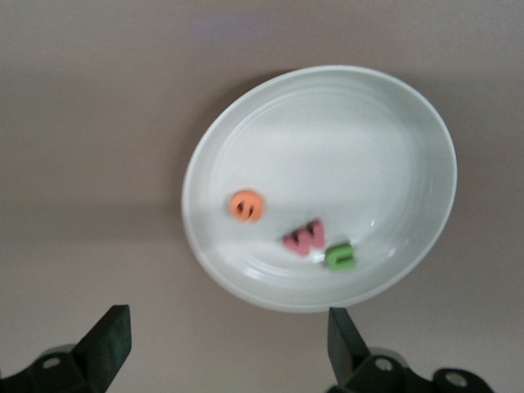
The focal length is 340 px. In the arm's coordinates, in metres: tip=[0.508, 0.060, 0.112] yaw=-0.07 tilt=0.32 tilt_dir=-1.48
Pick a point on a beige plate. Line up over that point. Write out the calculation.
Beige plate: at (409, 122)
Going straight down, the gripper lands at: (231, 212)
Error right in the image ≈ 0.123 m
Error up in the image ≈ 0.069 m
Image right, in the arm's axes = (cos(yaw), sin(yaw)) = (cos(-0.07), sin(-0.07)) = (0.998, -0.070)
Image up, in the arm's axes = (-sin(yaw), cos(yaw)) = (0.070, 0.998)
Move = error right × image right + error up × image up = 0.123 × (0.998, -0.070) + 0.069 × (0.070, 0.998) = (0.128, 0.060) m
New position = tip + move = (0.508, 0.060) + (0.128, 0.060) = (0.636, 0.120) m
Length of the move = √(0.128² + 0.060²) = 0.141 m
Lined up before moving (within 0.02 m)? 0.141 ≥ 0.02, so no
